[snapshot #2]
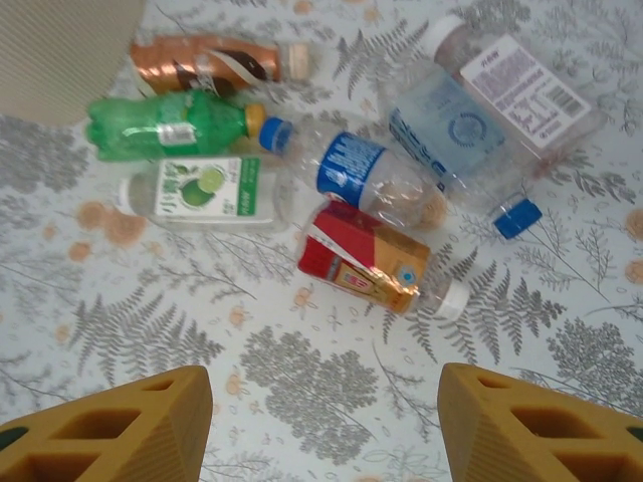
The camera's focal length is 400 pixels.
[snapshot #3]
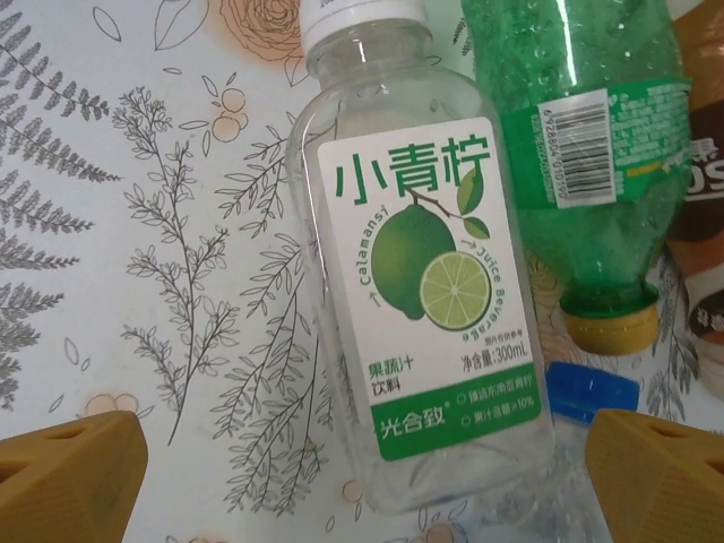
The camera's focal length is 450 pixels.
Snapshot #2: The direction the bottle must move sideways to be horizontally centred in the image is right.
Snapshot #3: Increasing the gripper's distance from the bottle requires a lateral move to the left.
